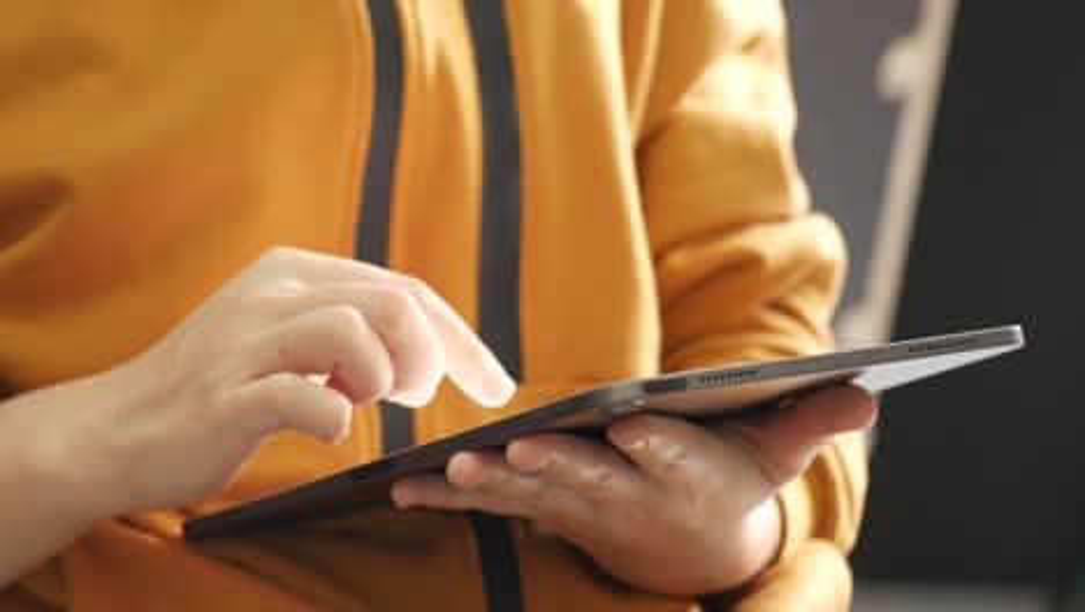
Give me the depth of the tablet. (in mm) Tell me briefly.
Looks like 707 mm.

